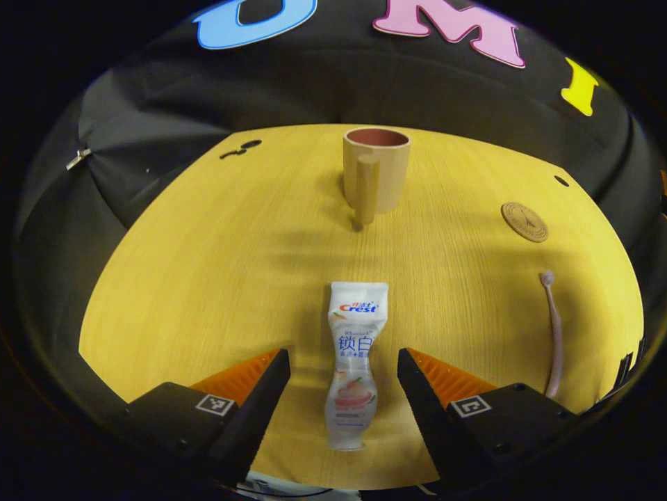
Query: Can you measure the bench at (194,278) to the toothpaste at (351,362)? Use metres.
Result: I get 0.192 metres.
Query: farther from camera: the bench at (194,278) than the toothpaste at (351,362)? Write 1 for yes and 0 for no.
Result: 1
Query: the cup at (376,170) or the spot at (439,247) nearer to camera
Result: That would be the cup at (376,170).
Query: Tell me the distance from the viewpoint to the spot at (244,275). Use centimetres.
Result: 21.2 centimetres.
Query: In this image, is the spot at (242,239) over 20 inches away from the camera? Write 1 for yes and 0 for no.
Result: 0
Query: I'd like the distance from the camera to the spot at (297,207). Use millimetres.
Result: Maybe 276 millimetres.
